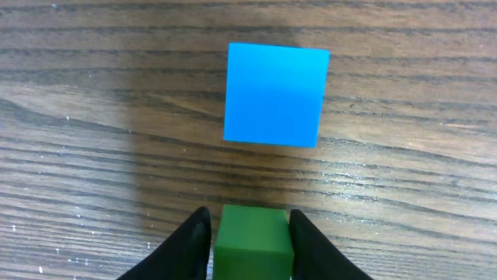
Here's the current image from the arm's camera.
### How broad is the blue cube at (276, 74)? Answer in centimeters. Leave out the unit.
2.6

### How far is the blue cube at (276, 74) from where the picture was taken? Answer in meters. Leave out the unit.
0.068

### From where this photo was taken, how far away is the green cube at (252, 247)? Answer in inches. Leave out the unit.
3.0

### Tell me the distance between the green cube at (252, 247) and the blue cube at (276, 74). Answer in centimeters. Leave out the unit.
5.0

